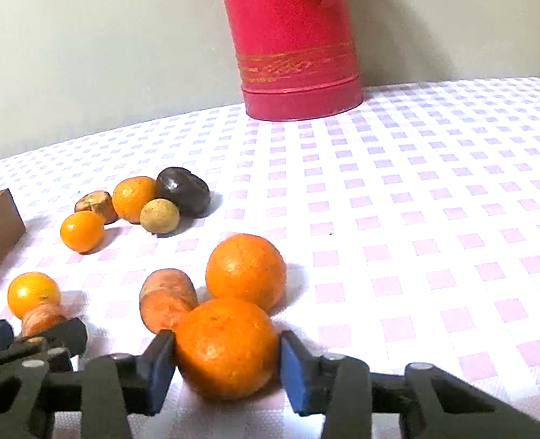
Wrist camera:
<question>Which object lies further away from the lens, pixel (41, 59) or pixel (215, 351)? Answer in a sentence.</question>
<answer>Of pixel (41, 59) and pixel (215, 351), the one with the larger depth is pixel (41, 59).</answer>
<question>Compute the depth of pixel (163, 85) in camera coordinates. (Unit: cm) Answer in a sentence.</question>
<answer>Pixel (163, 85) appears at a camera distance of 57.1 cm.</answer>
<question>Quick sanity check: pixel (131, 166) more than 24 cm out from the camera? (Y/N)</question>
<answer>Y</answer>
